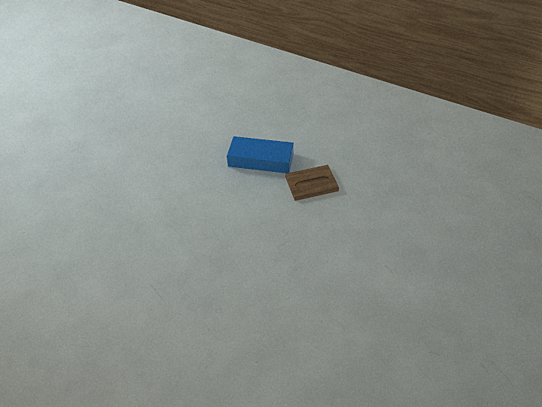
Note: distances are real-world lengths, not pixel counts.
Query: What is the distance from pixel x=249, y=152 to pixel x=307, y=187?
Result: 10.4 cm.
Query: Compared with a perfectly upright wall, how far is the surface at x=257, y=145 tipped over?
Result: 90°.
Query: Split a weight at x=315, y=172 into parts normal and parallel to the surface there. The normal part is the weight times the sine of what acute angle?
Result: 90°.
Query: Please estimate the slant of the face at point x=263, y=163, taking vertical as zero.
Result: 1°.
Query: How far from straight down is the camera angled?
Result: 41°.
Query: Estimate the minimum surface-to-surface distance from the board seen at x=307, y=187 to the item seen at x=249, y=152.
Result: 0.5 cm.
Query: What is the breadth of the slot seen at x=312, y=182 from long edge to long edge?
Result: 1.7 cm.
